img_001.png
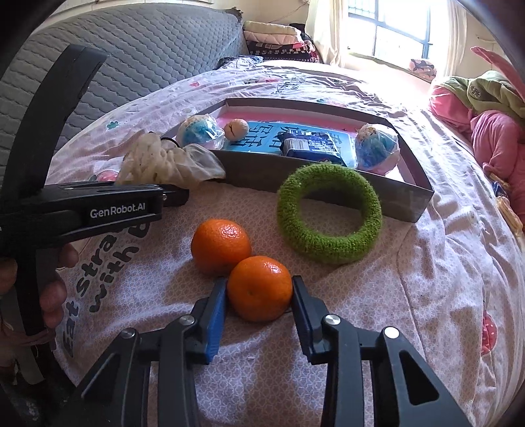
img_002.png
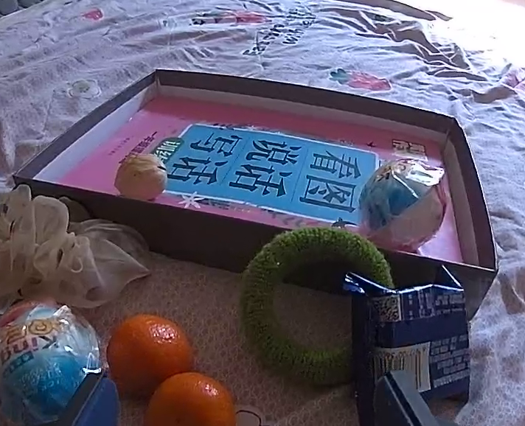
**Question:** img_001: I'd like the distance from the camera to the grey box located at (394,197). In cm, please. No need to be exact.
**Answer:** 14 cm

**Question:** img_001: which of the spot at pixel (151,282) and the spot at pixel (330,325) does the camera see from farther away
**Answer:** The spot at pixel (151,282)

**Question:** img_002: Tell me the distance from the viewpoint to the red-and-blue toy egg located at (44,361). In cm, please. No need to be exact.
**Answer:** 15 cm

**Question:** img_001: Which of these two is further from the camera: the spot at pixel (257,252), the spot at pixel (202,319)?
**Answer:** The spot at pixel (257,252)

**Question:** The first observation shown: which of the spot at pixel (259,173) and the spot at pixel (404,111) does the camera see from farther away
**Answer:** The spot at pixel (404,111)

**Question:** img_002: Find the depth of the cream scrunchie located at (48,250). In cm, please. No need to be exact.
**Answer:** 19 cm

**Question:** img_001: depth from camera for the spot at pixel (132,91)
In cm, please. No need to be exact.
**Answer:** 55 cm

